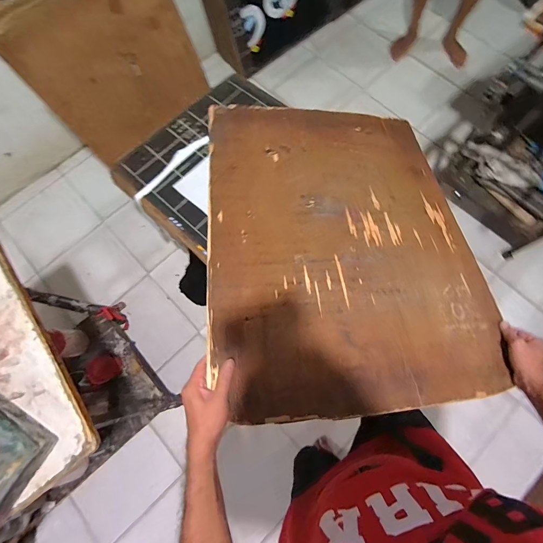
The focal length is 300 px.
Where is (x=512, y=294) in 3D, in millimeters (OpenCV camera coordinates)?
(1166, 113, 1356)

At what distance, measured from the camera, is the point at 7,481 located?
2.013ft

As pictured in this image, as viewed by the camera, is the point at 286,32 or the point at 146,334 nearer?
the point at 146,334

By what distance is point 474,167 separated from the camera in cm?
125.5

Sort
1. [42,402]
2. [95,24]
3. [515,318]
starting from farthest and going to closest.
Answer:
[515,318], [95,24], [42,402]

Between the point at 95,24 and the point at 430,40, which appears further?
the point at 430,40

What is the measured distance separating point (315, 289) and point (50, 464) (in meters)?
0.632

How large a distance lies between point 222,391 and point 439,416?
115.4 cm

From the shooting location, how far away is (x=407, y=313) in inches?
22.84

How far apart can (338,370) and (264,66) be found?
194.8 centimetres

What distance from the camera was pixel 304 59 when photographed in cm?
166.8

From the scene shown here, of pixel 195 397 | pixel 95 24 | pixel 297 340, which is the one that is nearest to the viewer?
pixel 195 397

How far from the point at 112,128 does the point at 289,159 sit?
39.36 inches

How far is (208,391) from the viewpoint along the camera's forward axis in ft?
1.556

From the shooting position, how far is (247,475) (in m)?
1.298

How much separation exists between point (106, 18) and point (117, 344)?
1212mm

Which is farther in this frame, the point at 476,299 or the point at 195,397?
the point at 476,299

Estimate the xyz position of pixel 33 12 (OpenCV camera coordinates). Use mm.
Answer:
(-734, -806, 993)

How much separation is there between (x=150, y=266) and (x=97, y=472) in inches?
35.55

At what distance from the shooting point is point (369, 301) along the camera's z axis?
0.586 meters

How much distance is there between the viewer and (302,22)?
5.846 feet

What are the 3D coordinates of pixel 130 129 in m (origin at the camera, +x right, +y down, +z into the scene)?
(-0.622, -0.636, 1.399)

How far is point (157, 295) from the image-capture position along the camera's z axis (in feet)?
5.065
